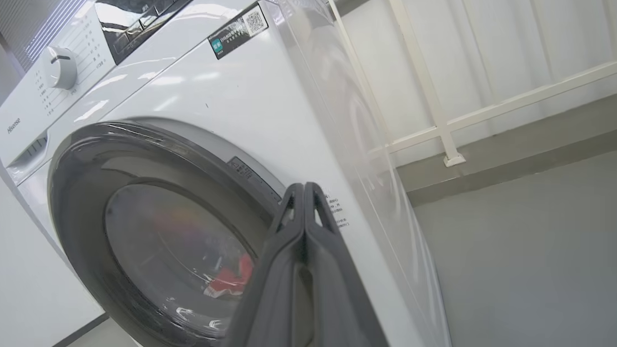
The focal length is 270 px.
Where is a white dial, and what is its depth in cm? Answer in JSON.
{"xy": [60, 66], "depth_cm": 33.6}
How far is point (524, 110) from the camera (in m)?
0.991
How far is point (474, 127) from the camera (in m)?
1.057
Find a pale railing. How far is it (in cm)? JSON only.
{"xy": [440, 114], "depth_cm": 99.0}
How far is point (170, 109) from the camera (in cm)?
31.9
